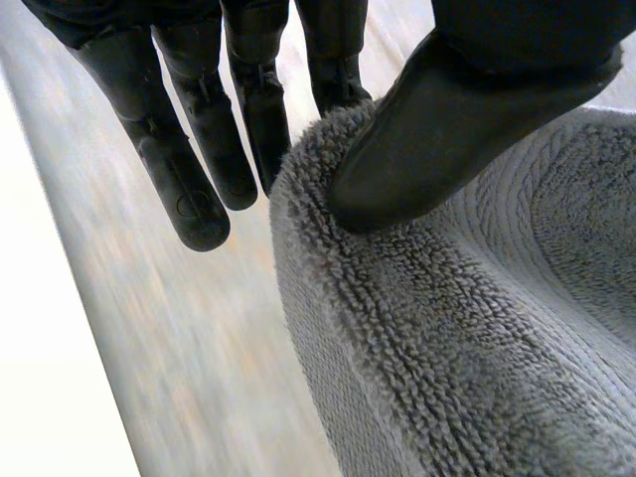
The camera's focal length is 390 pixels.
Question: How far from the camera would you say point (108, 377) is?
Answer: 50.7 cm.

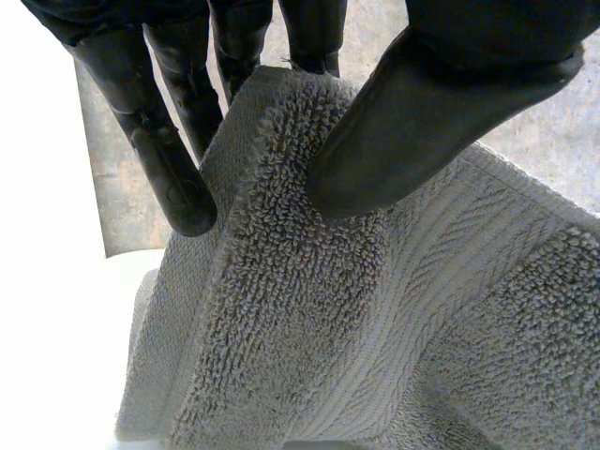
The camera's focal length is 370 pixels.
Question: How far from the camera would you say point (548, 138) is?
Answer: 71.1 cm.

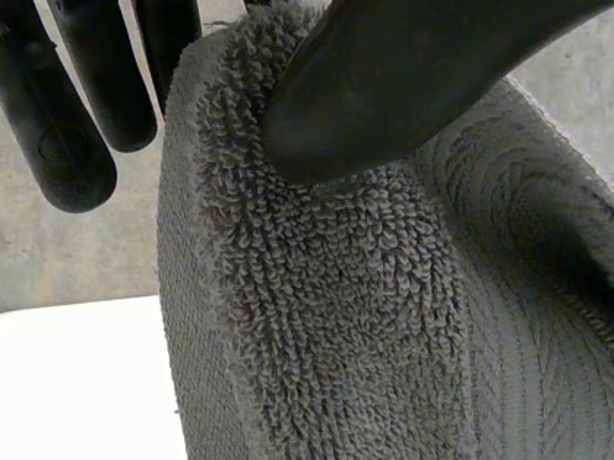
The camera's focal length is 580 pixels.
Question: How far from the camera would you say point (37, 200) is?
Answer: 60.8 cm.

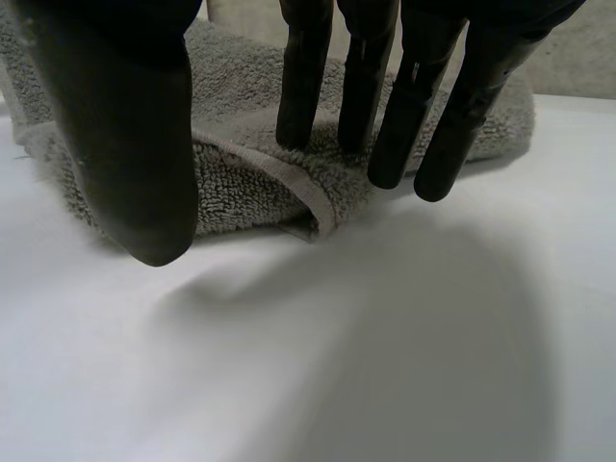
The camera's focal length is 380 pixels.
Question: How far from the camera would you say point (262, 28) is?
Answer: 78.2 cm.

